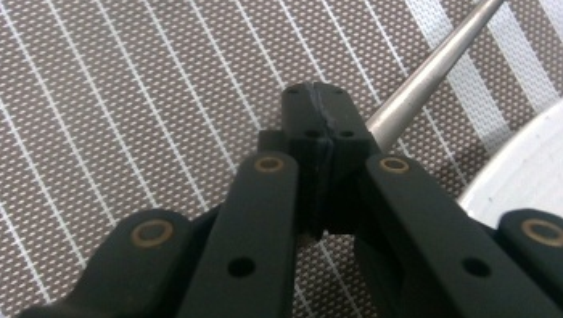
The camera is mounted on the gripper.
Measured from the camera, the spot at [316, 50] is 11 centimetres away.
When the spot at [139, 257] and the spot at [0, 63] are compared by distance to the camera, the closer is the spot at [139, 257].
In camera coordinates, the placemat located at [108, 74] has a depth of 10 centimetres.
